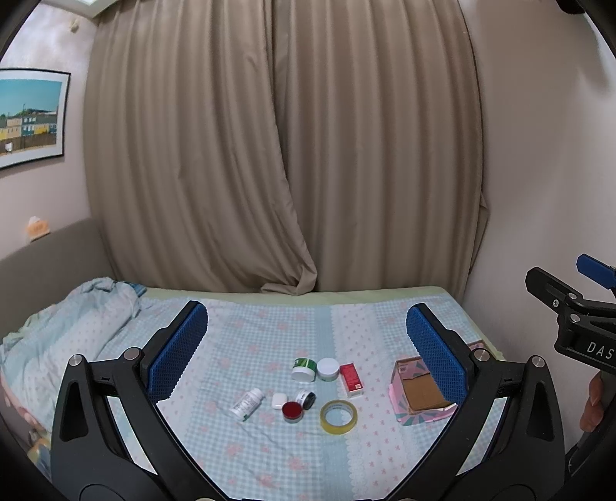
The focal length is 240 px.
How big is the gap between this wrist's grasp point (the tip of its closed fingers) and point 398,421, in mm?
663

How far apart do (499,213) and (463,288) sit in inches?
17.91

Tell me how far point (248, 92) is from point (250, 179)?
320 millimetres

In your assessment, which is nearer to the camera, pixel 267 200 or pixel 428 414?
pixel 428 414

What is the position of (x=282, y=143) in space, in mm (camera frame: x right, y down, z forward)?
(-87, -376, 827)

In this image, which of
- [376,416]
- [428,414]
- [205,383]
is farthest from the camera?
[205,383]

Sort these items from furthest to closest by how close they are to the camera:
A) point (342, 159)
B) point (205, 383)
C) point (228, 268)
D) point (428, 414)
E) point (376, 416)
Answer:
point (228, 268), point (342, 159), point (205, 383), point (376, 416), point (428, 414)

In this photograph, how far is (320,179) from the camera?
891 mm

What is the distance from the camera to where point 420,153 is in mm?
822

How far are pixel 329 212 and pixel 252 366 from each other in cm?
66.5

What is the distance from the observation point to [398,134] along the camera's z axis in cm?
80.2

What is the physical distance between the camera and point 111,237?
0.890 meters

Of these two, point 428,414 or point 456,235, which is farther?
point 456,235

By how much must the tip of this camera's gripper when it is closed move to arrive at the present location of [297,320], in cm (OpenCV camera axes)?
(-3.8, 30.6, 88.0)

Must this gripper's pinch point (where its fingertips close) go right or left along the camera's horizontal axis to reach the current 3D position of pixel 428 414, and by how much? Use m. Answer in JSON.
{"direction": "right", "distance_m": 0.334}

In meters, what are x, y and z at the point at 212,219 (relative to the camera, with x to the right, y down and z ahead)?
(-0.379, -0.100, 0.903)

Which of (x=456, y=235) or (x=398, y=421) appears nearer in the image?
(x=398, y=421)

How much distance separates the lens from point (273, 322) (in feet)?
3.308

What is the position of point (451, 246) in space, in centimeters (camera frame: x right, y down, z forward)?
(69.2, 0.9, 97.2)

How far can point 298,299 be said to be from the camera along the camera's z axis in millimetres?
1081

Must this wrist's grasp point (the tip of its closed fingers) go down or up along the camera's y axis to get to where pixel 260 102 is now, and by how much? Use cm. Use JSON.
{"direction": "up", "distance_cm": 51.1}

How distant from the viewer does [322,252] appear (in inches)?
39.67

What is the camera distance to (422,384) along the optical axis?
549 mm

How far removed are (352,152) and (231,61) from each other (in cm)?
57.1

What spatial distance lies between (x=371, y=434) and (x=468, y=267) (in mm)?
905

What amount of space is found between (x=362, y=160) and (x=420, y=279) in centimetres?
68.1

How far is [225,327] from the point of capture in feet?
3.188
